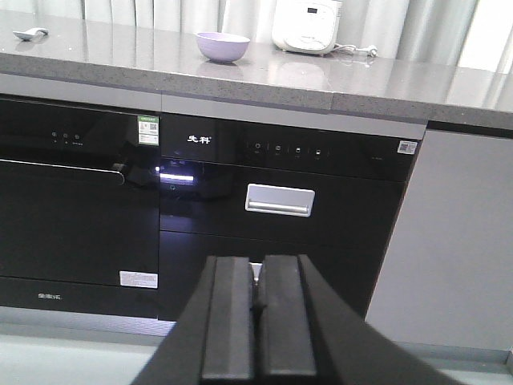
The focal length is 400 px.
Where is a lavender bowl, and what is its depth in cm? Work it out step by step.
Position in the image: (221, 47)
Edges: (197, 44), (245, 50)
Size in the image = √((245 − 197)² + (50 − 44)²) = 48 px
Actual size ≈ 11.7 cm
Depth = focal length × actual size ÷ size in the image = 400 × 11.7 ÷ 48 = 97.5 cm
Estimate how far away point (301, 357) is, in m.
0.07
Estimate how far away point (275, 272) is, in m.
0.10
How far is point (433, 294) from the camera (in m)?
1.13
